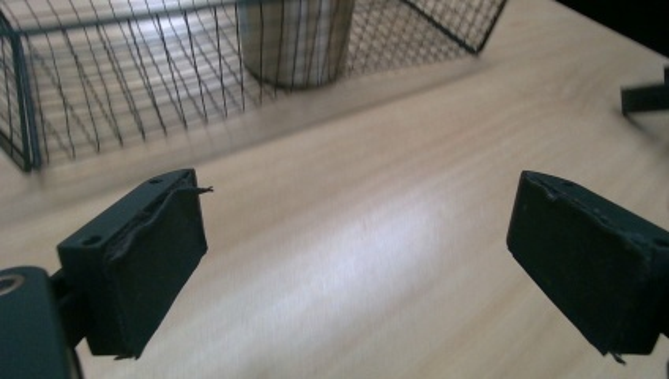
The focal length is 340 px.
(1) What's the depth of the tumbler near <291, 38> in this frame?
Solution: 245 mm from the camera.
(2) What's the depth of pixel <90, 71> in this frame?
Solution: 265 mm from the camera.
(3) What's the depth of pixel <366, 195> in this frame?
Solution: 221 mm from the camera.
(4) What's the depth of pixel <548, 133> in this frame?
Solution: 281 mm from the camera.
(5) What's the depth of pixel <179, 57> in this frame?
Solution: 286 mm from the camera.
(6) What's the depth of pixel <403, 70> in this frame?
Solution: 310 mm from the camera.
